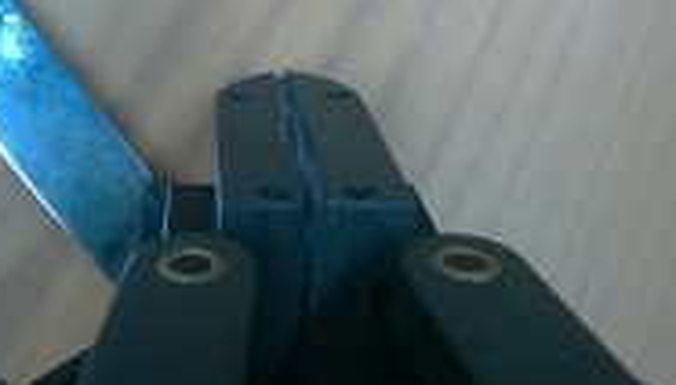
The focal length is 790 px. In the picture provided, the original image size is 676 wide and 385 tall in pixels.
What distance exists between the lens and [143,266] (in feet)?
0.24

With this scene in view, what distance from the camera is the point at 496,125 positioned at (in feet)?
0.38

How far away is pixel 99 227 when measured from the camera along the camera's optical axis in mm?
107

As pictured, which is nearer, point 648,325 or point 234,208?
point 234,208

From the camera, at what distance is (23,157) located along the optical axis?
4.15 inches

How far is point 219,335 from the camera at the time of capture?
64mm

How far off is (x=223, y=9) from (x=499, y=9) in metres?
0.04

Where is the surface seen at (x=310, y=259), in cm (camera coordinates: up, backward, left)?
(-0.7, -8.1, 0.3)

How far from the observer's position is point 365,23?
4.38 inches

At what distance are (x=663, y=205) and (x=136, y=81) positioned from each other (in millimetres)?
76

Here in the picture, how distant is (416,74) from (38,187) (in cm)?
5.5

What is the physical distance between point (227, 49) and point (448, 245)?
0.151 feet

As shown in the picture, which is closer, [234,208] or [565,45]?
[234,208]

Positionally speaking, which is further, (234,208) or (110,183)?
(110,183)

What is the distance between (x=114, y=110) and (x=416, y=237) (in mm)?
49

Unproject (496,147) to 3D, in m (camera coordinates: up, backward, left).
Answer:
(0.006, -0.115, -0.022)

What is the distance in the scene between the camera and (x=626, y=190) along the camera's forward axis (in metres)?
0.12

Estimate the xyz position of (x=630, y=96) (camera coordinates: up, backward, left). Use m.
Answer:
(0.014, -0.117, -0.040)

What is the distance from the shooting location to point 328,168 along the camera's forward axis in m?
0.08

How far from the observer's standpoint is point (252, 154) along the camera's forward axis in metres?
0.09
